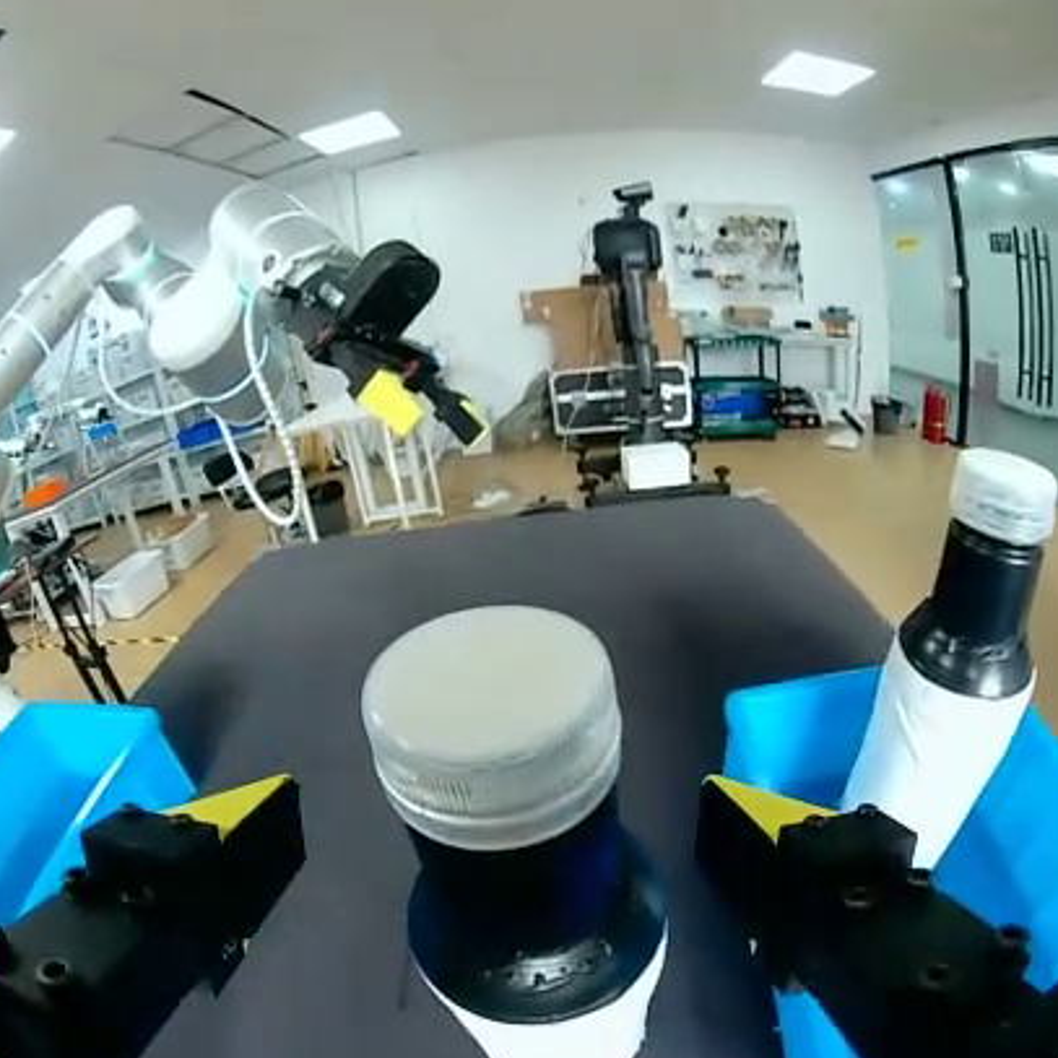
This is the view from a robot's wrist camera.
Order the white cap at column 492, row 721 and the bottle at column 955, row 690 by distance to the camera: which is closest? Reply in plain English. Depth-wise, of the white cap at column 492, row 721 and the bottle at column 955, row 690, the nearer is the white cap.
